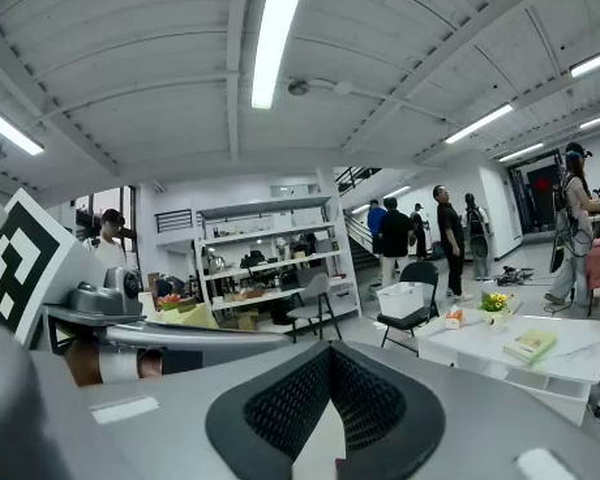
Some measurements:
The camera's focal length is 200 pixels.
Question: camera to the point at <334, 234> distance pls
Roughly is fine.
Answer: 3.1 m

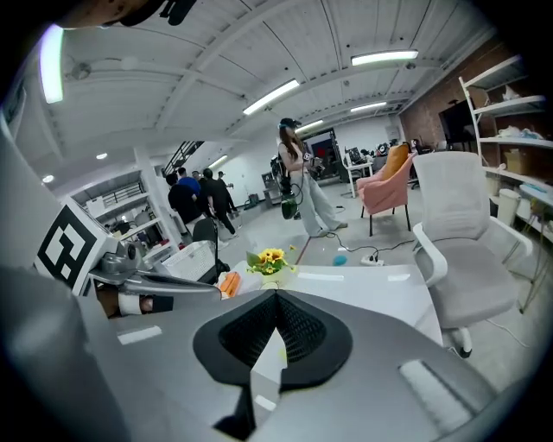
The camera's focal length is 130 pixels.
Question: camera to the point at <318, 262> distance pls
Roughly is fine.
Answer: 1.3 m

